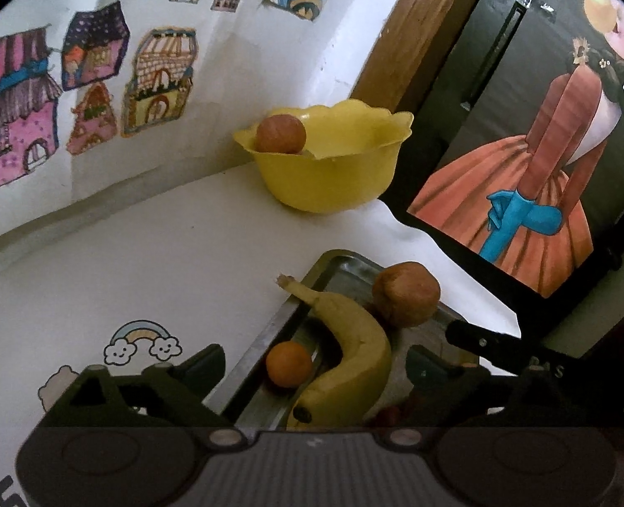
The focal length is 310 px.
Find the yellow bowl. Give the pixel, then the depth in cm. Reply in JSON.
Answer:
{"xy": [333, 172], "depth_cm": 30.2}

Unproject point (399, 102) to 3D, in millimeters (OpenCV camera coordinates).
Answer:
(141, -247, 442)

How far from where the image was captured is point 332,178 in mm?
309

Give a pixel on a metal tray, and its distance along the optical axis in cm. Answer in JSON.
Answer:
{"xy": [267, 329], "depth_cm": 22.7}

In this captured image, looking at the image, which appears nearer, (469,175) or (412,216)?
(469,175)

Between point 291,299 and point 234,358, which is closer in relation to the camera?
point 234,358

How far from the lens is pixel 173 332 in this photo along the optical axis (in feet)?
0.669

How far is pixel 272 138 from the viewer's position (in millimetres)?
347

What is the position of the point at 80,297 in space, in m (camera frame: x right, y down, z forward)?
(-0.178, 0.031, 0.186)

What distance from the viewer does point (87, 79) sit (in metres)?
0.157

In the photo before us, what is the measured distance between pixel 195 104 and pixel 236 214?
0.438 feet

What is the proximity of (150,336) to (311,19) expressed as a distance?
426 mm

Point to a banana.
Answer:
(350, 350)

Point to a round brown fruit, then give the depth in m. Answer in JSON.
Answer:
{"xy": [406, 295], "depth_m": 0.254}

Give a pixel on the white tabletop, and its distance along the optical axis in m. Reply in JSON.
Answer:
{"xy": [126, 268], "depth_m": 0.225}

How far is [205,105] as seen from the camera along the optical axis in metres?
0.296

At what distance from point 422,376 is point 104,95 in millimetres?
286

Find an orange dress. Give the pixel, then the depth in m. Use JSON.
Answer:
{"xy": [480, 185], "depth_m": 0.663}

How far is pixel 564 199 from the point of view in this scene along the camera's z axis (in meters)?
0.605

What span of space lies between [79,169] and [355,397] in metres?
0.271

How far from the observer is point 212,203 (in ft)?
1.098

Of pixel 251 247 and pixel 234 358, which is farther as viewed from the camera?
pixel 251 247

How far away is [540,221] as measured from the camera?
0.661m
